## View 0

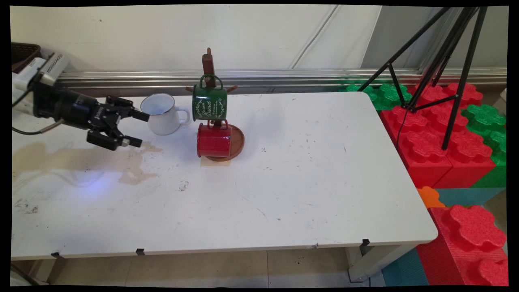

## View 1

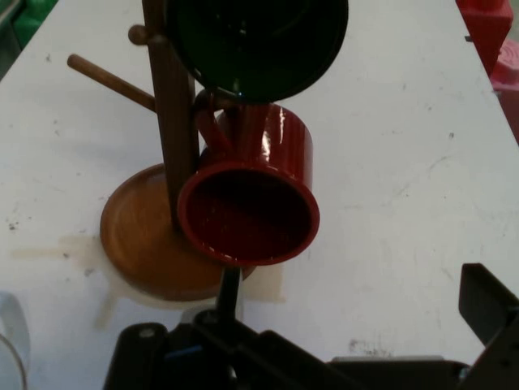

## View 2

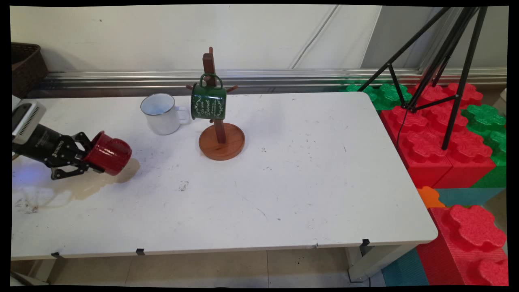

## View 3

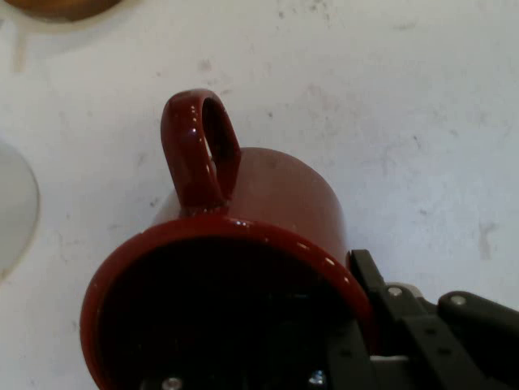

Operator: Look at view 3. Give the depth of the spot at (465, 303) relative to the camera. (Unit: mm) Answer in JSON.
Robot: {"answer_mm": 133}
